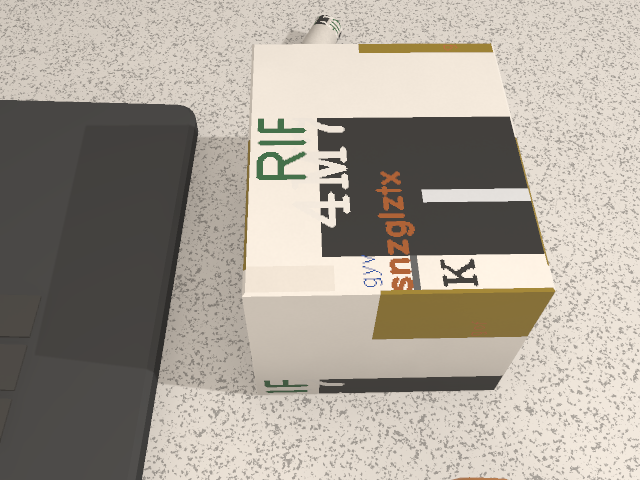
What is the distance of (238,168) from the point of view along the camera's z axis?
289mm

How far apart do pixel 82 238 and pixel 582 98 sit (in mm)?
232

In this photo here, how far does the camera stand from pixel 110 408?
0.22 m

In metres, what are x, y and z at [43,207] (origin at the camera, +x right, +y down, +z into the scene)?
(-0.107, -0.013, 0.261)

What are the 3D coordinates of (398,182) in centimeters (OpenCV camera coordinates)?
(2.3, -1.7, 19.5)

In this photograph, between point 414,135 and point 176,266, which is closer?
point 414,135

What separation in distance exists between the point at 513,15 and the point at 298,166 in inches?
8.20

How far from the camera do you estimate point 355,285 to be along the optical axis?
0.18 m

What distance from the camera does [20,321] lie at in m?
0.23

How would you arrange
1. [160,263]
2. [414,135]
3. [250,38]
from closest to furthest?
[414,135]
[160,263]
[250,38]

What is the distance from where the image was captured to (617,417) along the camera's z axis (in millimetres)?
231

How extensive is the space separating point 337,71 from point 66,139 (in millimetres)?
127

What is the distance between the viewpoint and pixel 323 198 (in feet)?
0.63

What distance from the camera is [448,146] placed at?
0.20 metres

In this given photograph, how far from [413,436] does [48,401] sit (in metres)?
0.12

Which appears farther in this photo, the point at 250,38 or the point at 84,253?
the point at 250,38

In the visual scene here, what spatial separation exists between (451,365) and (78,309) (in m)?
0.13

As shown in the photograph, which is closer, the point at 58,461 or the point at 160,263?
the point at 58,461

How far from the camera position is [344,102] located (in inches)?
8.38

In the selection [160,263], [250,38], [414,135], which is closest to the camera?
[414,135]

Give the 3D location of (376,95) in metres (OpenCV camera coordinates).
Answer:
(0.018, -0.046, 0.215)

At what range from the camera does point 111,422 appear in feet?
0.70

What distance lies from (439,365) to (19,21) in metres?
0.27
